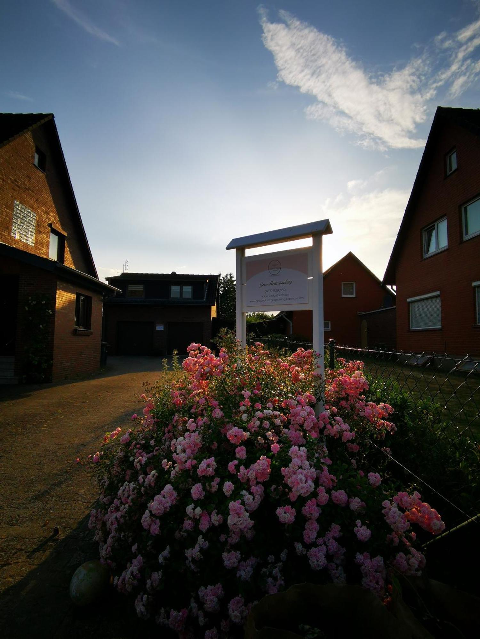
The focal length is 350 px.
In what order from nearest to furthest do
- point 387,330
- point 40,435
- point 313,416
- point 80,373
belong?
point 313,416 → point 40,435 → point 80,373 → point 387,330

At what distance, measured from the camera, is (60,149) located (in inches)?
564

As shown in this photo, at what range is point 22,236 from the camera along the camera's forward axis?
12.0m

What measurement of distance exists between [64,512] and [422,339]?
14.0m

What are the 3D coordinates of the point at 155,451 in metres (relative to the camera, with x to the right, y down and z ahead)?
(-0.58, 0.91, 2.40)

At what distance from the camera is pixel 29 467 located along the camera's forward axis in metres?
3.92

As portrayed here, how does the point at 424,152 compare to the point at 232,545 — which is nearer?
the point at 232,545

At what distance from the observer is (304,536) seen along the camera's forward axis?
159 cm

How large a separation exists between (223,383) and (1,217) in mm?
11613

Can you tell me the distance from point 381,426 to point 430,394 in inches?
23.4

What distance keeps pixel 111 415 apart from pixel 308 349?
4.56 m

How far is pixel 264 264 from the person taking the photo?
384cm

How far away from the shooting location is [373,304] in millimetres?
24984

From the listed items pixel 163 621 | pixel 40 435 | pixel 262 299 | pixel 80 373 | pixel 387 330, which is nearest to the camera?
pixel 163 621

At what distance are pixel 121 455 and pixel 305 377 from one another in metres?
1.54

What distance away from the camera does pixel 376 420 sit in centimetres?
256

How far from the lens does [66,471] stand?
12.5 feet

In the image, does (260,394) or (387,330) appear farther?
(387,330)

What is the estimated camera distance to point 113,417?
639 centimetres

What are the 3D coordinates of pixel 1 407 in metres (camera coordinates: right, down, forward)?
(-4.75, 1.76, 7.00)

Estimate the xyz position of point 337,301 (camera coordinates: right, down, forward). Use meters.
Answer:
(6.84, -1.27, 24.64)

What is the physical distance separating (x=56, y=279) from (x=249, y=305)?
8.78m

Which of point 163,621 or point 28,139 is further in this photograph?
point 28,139
